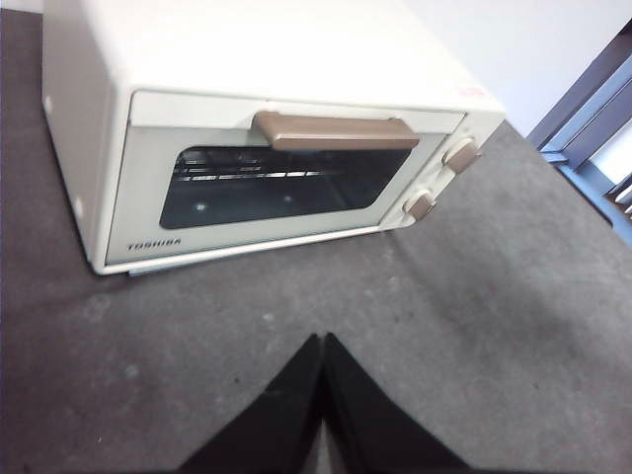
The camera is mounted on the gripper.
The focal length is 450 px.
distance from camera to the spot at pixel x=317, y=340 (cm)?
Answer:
11.8 cm or so.
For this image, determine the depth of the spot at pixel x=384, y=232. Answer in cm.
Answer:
The spot at pixel x=384, y=232 sits about 57.5 cm away.
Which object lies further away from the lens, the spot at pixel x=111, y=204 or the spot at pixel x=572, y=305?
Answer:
Looks like the spot at pixel x=572, y=305.
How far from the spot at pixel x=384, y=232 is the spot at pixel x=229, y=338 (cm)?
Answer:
~26.4 cm
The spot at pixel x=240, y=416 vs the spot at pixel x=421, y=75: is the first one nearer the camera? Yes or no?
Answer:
Yes
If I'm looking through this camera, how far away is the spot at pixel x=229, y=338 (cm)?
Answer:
Approximately 38.7 cm.
